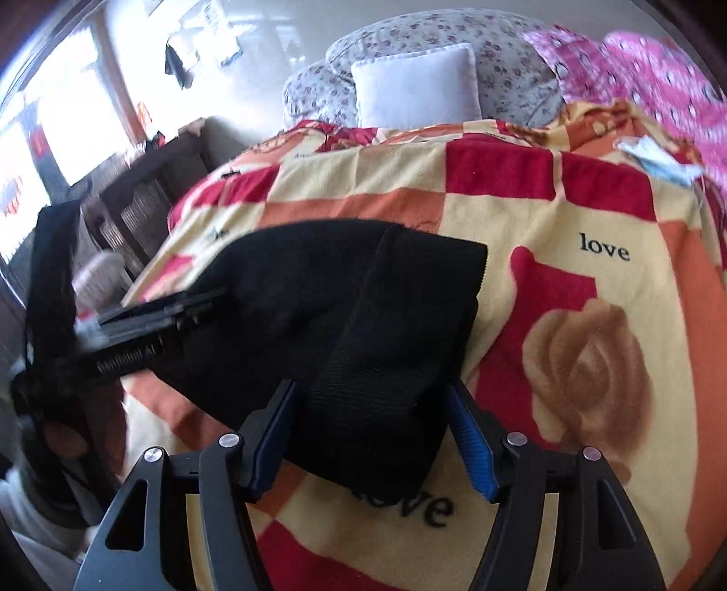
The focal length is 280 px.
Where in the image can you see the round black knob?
This photo doesn't show any round black knob.
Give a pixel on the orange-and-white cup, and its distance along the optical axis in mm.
I can't tell, because I don't see any orange-and-white cup.
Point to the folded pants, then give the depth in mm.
363,328, 129 millimeters
